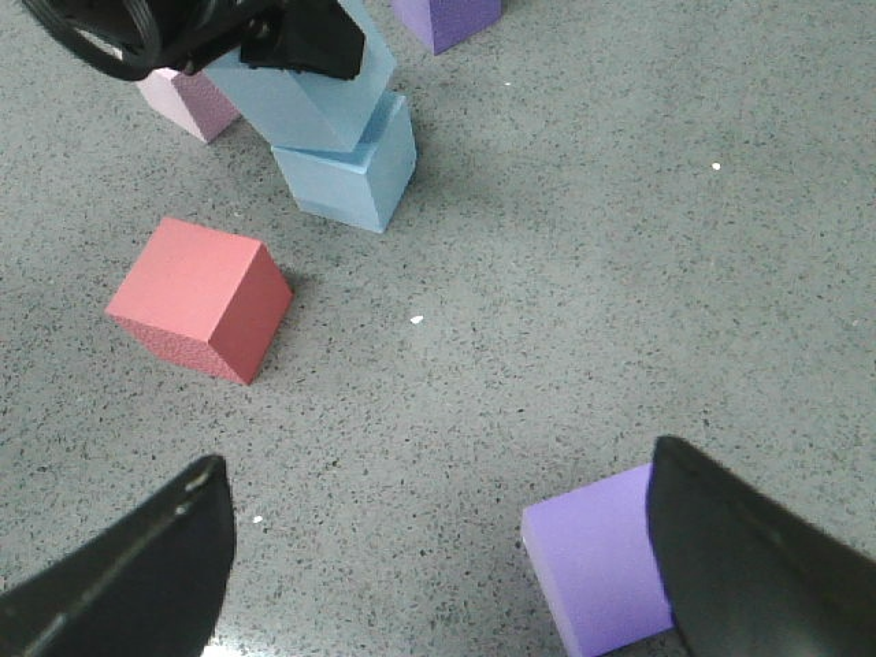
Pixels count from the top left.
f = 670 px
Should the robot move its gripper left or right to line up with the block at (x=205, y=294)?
Left.
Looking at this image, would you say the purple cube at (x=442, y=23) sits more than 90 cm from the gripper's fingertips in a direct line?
No.
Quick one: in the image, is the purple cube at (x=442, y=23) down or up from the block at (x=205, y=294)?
Up.
